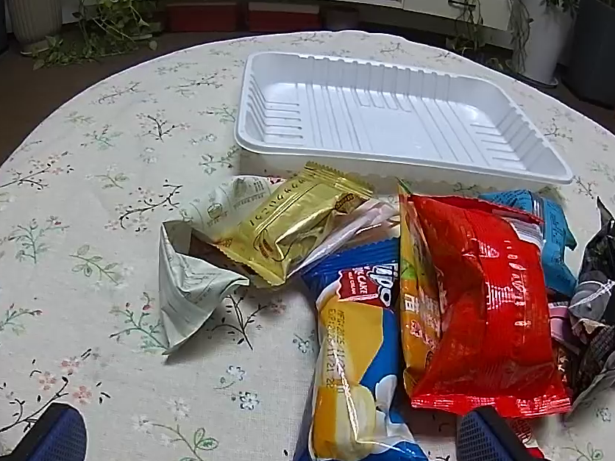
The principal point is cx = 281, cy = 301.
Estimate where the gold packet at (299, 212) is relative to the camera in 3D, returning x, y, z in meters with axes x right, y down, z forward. (0.016, -0.040, 0.256)
